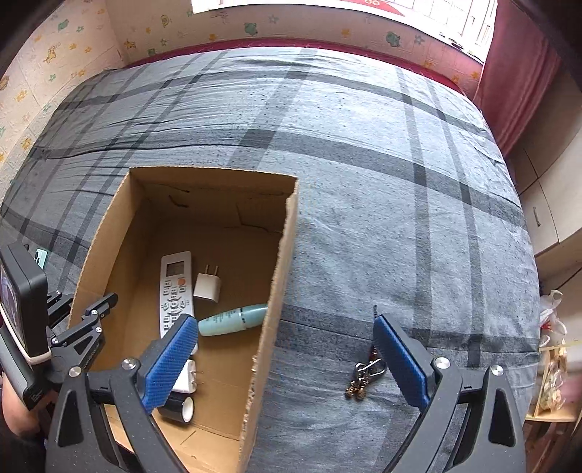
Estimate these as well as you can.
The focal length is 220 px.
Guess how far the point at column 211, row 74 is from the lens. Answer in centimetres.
48.6
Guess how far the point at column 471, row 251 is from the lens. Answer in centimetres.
28.3
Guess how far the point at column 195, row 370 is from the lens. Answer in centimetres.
23.2
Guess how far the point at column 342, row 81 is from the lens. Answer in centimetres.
45.3
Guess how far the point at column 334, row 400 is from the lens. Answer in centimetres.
22.1
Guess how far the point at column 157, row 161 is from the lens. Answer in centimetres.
36.7
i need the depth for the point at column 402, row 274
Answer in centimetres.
27.4
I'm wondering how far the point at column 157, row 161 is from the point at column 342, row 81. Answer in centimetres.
49.6
